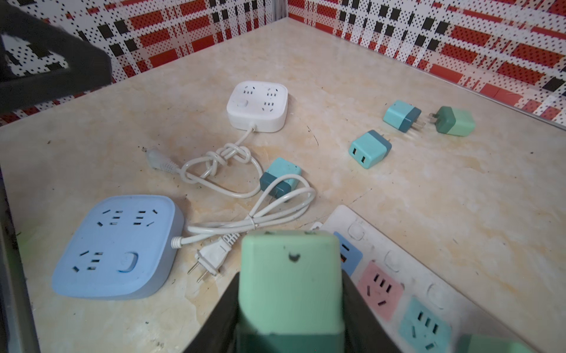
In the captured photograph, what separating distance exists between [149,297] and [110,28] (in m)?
0.50

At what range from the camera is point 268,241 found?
0.254 feet

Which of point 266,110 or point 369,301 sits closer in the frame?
point 369,301

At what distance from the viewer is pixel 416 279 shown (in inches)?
7.31

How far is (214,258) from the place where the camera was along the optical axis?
0.665 ft

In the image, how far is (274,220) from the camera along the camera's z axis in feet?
0.77

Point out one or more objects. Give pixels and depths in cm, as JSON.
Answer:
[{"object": "power strip", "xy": [358, 232], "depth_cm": 20.9}, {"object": "green plug", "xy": [289, 275], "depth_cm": 7.4}]

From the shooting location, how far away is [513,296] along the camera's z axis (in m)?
0.20

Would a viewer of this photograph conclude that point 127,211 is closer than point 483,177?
Yes

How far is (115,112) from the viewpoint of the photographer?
0.36 meters

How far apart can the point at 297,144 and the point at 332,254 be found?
256 mm

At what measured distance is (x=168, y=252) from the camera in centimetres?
20.5

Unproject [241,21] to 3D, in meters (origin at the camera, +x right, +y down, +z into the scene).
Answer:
(-0.138, -0.434, 0.606)

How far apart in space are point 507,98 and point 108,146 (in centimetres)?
77.5

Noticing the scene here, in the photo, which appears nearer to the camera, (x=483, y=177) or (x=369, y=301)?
(x=369, y=301)

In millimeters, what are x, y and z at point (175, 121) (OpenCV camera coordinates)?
(-197, -83, 349)

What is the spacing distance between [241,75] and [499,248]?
49.5 centimetres

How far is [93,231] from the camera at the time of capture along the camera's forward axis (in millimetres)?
206
